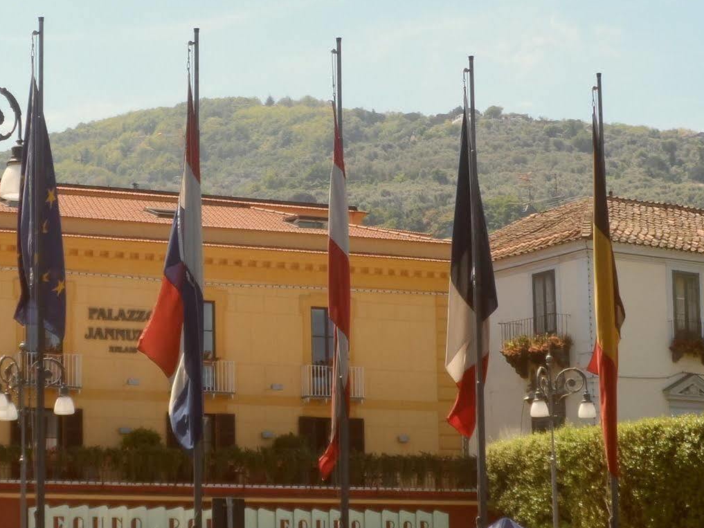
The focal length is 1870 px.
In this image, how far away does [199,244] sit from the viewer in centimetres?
1865

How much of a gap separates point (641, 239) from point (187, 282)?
35.8m

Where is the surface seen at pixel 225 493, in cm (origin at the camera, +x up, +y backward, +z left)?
(-529, -4306, 292)

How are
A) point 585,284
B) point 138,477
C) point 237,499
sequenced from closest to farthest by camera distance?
point 237,499 < point 138,477 < point 585,284

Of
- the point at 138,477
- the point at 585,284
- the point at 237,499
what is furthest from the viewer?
the point at 585,284

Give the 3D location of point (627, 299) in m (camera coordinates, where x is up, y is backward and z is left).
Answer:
(-1.00, -51.94, -7.59)

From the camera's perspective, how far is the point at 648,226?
54797 mm

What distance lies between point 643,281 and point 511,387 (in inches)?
201

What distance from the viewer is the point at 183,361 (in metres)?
18.4

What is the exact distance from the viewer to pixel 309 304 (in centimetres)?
4832

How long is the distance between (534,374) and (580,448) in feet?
25.2

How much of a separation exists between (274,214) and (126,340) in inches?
310

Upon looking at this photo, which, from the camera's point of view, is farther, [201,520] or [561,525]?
[561,525]

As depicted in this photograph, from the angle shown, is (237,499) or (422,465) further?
(422,465)

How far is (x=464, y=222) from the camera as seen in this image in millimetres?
19508

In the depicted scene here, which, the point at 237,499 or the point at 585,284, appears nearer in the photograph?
the point at 237,499

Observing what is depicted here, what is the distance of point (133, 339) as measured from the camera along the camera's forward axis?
4610 cm

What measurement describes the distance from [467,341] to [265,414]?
28.3 meters

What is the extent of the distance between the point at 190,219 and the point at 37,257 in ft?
5.64

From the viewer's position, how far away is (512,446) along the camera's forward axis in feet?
155

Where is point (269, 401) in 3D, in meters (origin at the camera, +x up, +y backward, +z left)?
(-3.49, -47.34, 2.08)

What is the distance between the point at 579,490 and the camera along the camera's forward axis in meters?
45.2

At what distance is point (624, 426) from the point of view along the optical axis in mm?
44712
